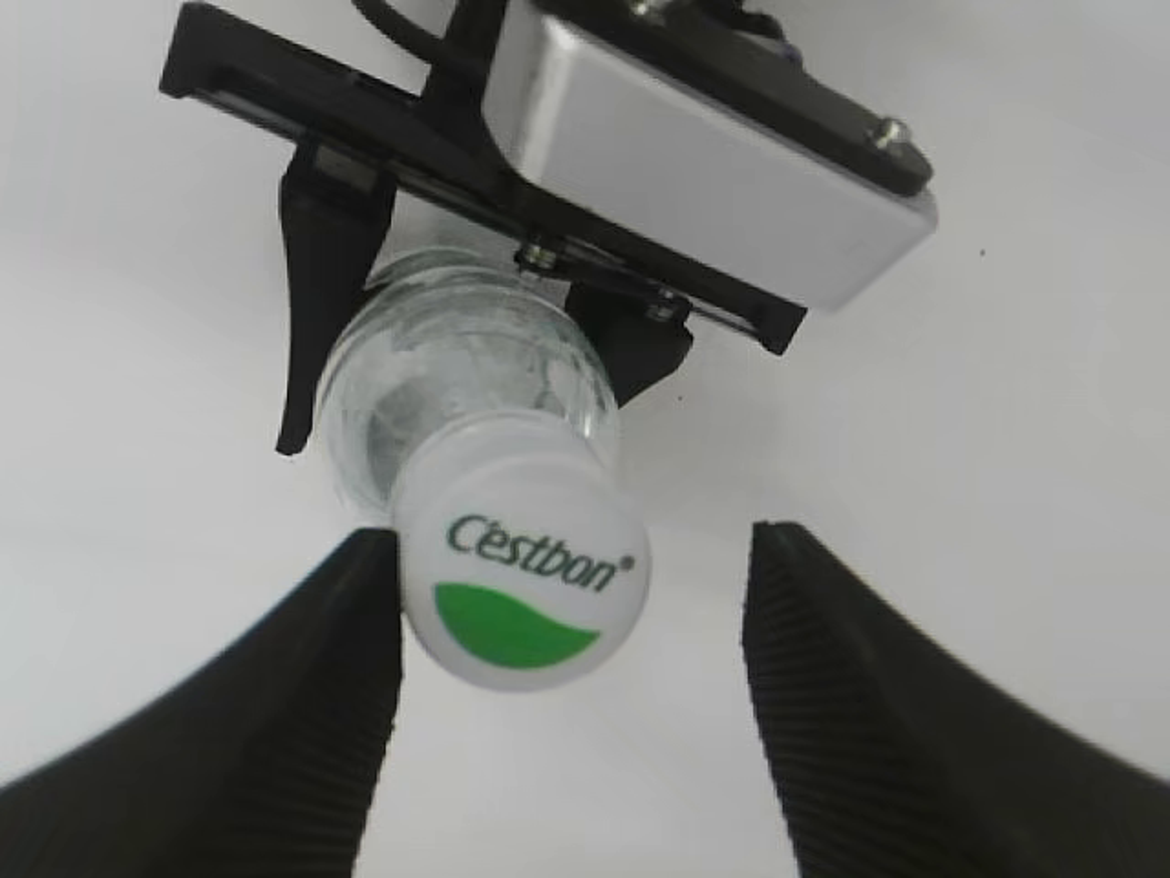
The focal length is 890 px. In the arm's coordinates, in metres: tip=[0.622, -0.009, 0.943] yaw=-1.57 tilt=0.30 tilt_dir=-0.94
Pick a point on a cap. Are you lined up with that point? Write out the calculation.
Cap: at (520, 547)
Where the gripper would land: (581, 593)
Gap right in the image ≈ -0.012 m
Gap up in the image ≈ 0.015 m
Image right, in the arm's axes = (cos(yaw), sin(yaw)) = (cos(-1.57), sin(-1.57)) = (0.001, -1.000)
Image up, in the arm's axes = (-sin(yaw), cos(yaw)) = (1.000, 0.001)
Move = gap right × image right + gap up × image up = -0.012 × (0.001, -1.000) + 0.015 × (1.000, 0.001) = (0.015, 0.012) m
Goal = tip + move = (0.622, -0.009) + (0.015, 0.012) = (0.637, 0.003) m
Distance to move = √(0.015² + 0.012²) = 0.019 m
Lined up (within 0.02 m)? 0.019 < 0.02, so yes
